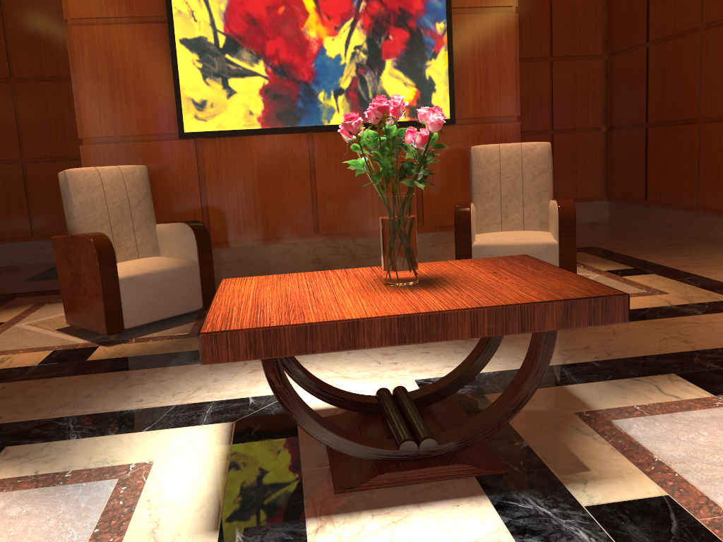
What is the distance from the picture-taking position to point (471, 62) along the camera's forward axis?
4.65 metres

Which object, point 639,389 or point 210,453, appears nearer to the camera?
point 210,453

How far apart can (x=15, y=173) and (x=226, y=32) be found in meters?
3.38

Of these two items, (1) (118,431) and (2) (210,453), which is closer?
(2) (210,453)

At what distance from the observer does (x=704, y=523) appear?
1558 mm

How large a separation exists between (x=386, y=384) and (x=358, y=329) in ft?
3.45

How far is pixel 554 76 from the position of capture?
22.9ft

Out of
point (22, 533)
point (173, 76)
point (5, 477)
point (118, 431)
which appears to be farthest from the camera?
point (173, 76)

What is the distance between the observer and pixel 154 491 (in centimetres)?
186

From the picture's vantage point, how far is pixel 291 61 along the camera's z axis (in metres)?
4.42

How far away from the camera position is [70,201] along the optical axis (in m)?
3.72

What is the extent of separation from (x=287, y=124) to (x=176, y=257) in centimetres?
124

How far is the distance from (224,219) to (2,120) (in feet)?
10.8

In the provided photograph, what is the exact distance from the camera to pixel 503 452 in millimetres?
1977

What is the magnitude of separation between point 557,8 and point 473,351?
5771 millimetres

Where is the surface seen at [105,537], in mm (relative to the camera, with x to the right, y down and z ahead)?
(-672, 766, 1644)

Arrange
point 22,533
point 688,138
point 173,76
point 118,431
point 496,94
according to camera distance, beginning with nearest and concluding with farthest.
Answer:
point 22,533 < point 118,431 < point 173,76 < point 496,94 < point 688,138

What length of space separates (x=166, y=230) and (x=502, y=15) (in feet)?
9.42

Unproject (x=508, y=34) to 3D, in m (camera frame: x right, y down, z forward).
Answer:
(1.10, -1.57, 4.66)

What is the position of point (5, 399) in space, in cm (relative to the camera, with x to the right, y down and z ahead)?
(-153, 66, 269)

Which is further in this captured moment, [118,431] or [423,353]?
[423,353]

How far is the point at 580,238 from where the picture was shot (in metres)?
6.15

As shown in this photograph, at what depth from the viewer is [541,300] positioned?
1698 millimetres
